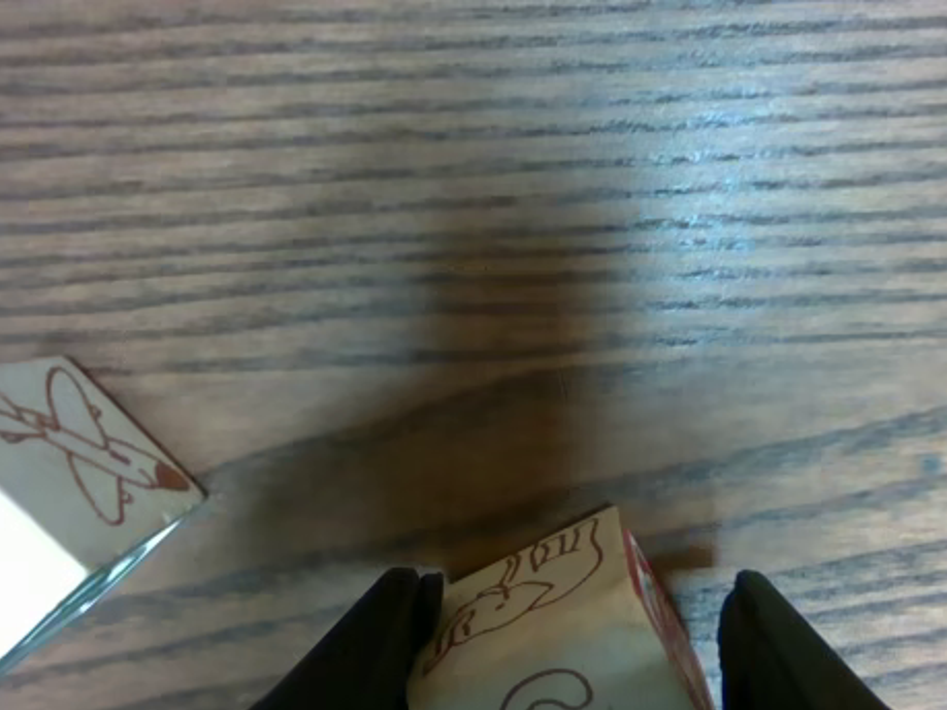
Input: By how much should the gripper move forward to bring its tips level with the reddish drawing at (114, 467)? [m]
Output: 0.005
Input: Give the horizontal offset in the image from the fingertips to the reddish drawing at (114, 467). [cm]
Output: left by 6.0
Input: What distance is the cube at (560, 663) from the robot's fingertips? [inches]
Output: 0.8
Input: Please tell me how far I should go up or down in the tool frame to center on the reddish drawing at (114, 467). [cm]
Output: up by 2.0
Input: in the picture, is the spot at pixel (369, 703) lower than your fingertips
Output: yes
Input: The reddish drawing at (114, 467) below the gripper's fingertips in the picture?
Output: no
